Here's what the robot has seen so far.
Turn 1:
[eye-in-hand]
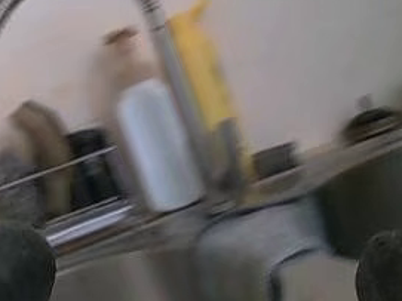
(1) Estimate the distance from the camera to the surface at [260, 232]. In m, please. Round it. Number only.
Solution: 0.46
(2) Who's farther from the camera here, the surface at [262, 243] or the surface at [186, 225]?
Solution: surface at [186, 225]
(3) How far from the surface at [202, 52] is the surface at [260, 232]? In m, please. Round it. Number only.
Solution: 0.24
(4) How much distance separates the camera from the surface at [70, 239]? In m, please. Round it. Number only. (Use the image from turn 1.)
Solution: 0.59
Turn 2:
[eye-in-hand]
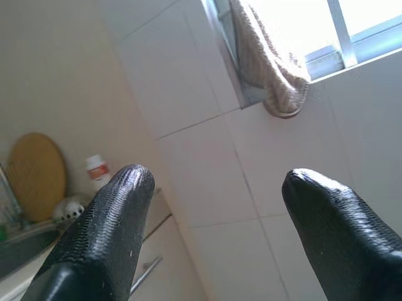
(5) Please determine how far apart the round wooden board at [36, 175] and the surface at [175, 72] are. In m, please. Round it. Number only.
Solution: 0.64
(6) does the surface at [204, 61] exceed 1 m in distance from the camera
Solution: no
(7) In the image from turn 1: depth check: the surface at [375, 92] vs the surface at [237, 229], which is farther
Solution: surface at [375, 92]
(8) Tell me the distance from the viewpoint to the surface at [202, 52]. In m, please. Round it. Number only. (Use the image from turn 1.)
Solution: 0.63
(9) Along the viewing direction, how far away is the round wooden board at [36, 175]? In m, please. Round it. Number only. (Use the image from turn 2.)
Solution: 0.87
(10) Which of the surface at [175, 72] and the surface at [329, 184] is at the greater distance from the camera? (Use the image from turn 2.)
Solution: surface at [175, 72]
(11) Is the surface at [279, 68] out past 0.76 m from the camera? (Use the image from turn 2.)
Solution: no
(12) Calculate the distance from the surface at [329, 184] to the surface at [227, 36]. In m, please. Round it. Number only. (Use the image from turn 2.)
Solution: 0.50
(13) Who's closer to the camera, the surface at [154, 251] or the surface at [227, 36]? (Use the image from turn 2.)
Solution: surface at [227, 36]
